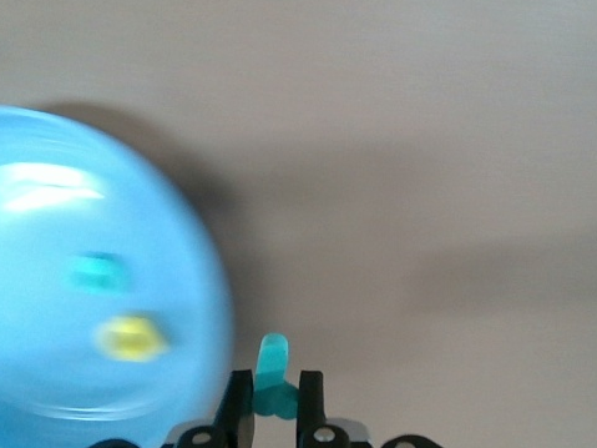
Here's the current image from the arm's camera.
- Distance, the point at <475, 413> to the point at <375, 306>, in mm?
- 79 mm
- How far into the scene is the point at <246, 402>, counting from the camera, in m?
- 0.144 m
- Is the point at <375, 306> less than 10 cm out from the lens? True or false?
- False
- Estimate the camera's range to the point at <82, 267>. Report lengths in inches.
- 10.0 in
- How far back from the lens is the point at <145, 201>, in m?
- 0.235 m
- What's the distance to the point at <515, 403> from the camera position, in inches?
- 9.7 in
